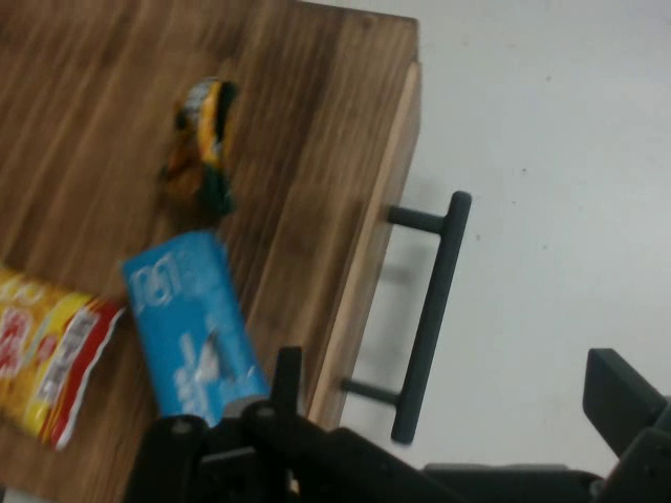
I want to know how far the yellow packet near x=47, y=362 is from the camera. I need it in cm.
35.1

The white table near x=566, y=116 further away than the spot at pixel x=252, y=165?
Yep

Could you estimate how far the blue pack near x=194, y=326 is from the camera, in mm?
339

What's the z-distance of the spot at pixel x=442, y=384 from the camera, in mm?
491

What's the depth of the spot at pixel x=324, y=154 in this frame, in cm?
40.3

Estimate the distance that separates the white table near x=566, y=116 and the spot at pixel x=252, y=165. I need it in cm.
28.7

